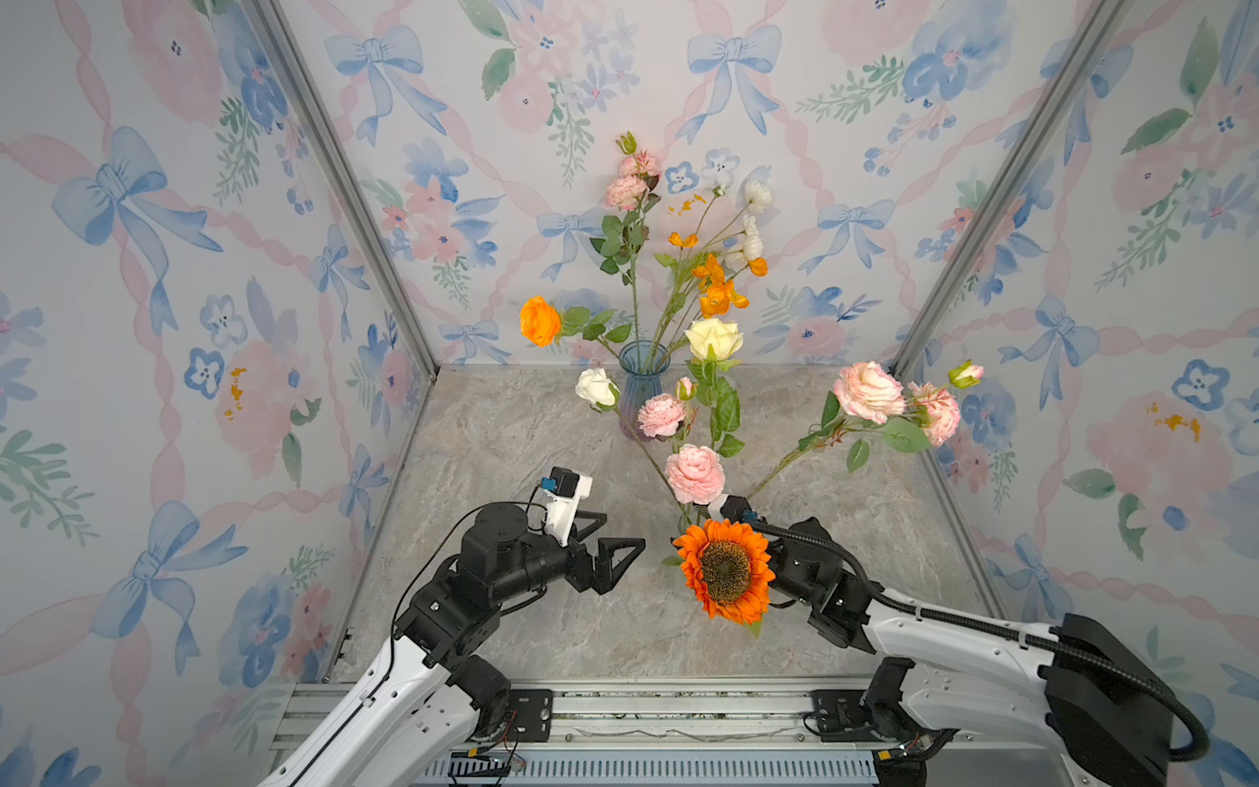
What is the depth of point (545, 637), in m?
0.836
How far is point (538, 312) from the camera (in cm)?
71.4
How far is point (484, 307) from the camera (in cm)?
113.2
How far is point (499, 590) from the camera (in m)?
0.561
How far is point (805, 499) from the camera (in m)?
1.007
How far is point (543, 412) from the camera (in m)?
1.140
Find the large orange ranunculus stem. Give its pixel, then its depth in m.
(541, 322), 0.719 m
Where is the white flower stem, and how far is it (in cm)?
(741, 235), 88.5 cm
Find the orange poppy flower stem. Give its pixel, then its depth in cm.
(711, 293), 83.1 cm
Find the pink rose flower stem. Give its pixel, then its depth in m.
(621, 233), 0.878 m
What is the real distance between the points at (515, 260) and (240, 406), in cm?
57.0
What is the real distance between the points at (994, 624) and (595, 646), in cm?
57.2
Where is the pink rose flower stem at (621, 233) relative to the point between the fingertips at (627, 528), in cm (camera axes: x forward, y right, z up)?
19.3, -1.5, 48.6
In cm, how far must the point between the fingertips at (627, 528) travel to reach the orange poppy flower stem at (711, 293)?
41.9
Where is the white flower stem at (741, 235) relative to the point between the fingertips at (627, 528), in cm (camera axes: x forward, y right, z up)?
20.0, 20.2, 48.6
